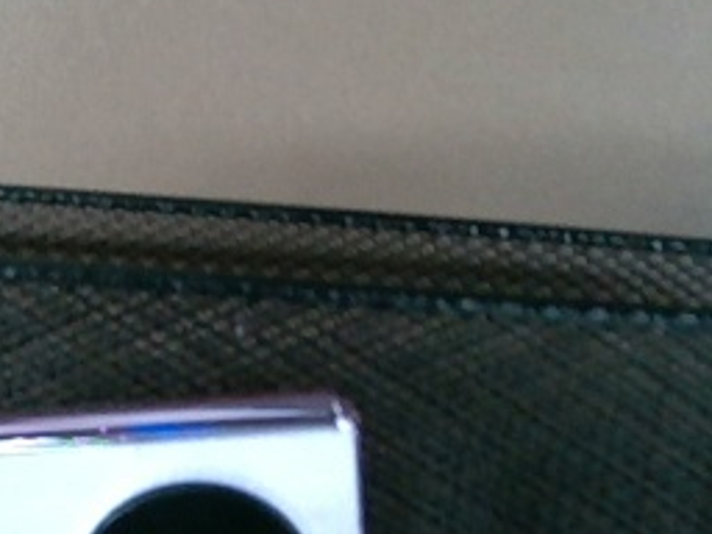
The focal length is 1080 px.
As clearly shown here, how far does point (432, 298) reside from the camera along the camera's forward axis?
0.184 metres

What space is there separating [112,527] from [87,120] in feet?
0.321

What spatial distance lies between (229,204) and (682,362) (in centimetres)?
9.7

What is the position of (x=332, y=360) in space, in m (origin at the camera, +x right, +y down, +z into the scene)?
(-0.005, 0.019, 0.217)

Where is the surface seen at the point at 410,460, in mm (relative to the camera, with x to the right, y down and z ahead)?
(11, 40, 224)

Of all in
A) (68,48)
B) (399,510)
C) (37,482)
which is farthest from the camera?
(399,510)

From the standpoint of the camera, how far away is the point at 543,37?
0.213 metres

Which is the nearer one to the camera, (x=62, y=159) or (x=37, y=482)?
(x=37, y=482)

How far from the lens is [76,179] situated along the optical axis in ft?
0.680

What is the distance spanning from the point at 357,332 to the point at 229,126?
0.048 m

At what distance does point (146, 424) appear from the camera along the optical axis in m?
0.135

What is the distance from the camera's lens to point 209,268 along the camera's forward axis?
21.2 cm

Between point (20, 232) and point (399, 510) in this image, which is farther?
point (399, 510)

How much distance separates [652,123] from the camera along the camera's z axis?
21.8cm

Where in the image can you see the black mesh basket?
[229,251]

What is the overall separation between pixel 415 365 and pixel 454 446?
0.019 m

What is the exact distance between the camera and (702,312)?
0.629ft

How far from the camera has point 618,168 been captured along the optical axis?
0.219 meters
